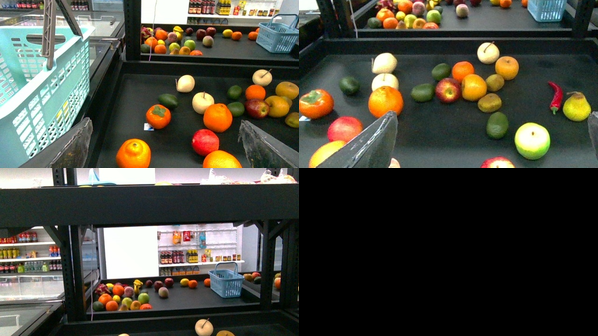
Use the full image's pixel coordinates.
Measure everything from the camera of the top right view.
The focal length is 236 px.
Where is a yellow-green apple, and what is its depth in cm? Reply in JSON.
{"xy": [532, 141], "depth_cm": 54.4}
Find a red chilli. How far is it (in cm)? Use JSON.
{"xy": [555, 95], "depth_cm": 74.8}
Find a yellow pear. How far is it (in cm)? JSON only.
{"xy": [576, 107], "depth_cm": 65.3}
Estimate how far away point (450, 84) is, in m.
0.72
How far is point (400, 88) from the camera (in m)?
0.81
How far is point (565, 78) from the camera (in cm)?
85.5
